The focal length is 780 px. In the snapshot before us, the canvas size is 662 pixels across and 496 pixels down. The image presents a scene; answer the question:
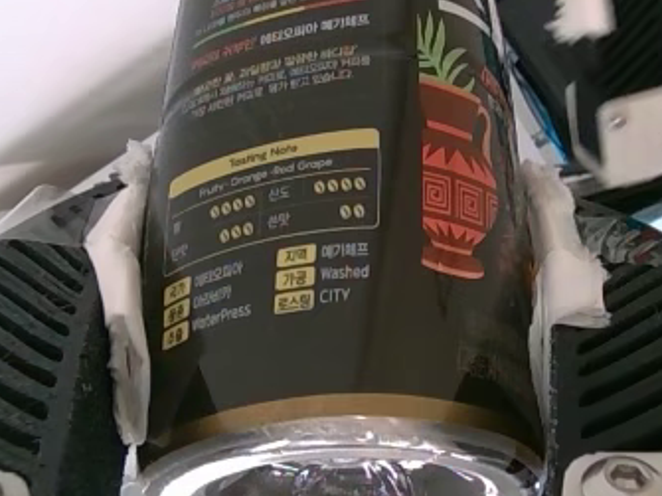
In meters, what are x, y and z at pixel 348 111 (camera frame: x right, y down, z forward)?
(0.002, -0.018, 0.099)

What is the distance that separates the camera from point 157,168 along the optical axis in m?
0.115

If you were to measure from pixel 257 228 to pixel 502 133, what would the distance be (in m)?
0.037

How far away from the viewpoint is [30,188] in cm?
156.6

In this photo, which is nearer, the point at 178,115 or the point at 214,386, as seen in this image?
the point at 214,386

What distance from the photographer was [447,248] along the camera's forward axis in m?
0.094

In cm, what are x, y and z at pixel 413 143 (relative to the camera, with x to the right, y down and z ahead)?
(1.1, -1.3, 9.8)

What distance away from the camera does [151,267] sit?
0.105 metres

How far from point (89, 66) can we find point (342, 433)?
1071mm

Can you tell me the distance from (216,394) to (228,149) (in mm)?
32

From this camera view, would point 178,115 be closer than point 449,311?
No

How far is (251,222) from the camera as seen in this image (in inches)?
3.81

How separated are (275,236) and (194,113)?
2.5cm

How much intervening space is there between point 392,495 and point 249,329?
35 mm

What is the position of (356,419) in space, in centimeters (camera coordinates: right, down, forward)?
(0.3, 1.9, 8.5)

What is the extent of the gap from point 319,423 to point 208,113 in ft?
0.150

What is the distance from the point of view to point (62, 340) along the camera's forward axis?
8.9cm

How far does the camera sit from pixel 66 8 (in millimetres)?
855

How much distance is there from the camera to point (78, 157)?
5.017 ft

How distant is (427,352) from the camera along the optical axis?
8.9 cm
